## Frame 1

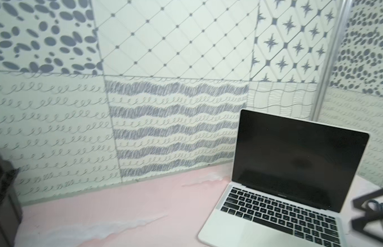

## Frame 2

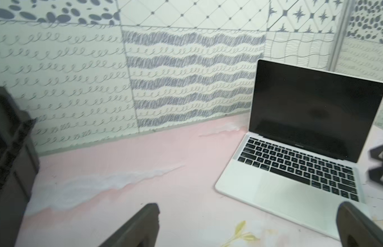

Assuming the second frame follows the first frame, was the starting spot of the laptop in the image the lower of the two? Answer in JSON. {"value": "yes"}
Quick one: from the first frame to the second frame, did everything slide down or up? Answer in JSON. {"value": "up"}
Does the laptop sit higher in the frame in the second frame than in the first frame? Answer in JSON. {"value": "yes"}
